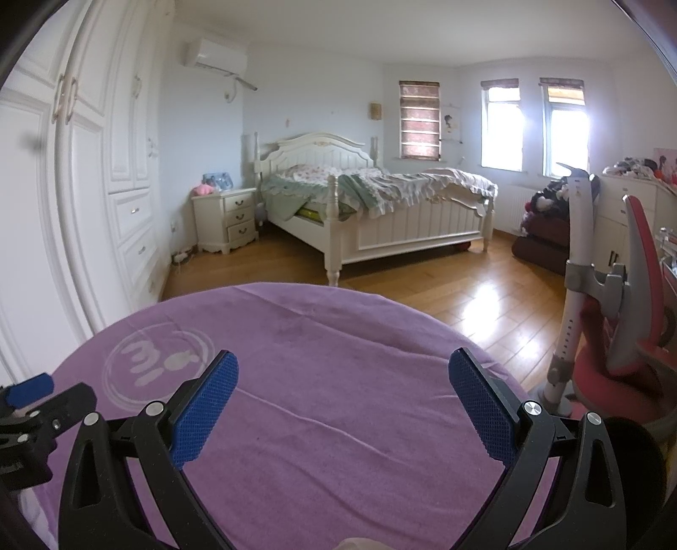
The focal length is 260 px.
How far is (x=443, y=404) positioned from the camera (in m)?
0.197

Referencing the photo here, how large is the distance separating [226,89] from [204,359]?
10.995 feet

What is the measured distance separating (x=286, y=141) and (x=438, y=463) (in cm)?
357.8

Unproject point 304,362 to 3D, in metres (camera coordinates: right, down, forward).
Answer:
(-0.035, 0.083, 0.261)

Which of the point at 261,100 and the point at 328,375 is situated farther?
the point at 261,100

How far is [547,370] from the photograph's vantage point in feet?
2.961

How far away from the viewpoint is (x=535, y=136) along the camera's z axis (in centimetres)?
227.7

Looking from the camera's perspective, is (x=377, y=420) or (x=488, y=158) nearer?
(x=377, y=420)

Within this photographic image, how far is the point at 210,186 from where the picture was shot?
7.736ft

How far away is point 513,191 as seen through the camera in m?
2.742

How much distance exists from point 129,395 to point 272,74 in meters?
3.809

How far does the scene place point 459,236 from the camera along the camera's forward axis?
2203mm

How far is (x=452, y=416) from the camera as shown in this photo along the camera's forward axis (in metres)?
0.183

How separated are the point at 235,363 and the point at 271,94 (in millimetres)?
3718

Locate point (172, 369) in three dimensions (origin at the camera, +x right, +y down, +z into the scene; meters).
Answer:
(-0.184, 0.096, 0.237)

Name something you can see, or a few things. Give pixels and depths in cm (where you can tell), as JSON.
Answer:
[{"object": "tall white wardrobe", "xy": [85, 169]}, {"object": "cream three-drawer nightstand", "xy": [227, 218], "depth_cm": 234.9}]

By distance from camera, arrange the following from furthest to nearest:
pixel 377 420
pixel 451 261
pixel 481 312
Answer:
1. pixel 451 261
2. pixel 481 312
3. pixel 377 420

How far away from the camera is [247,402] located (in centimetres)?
21.0
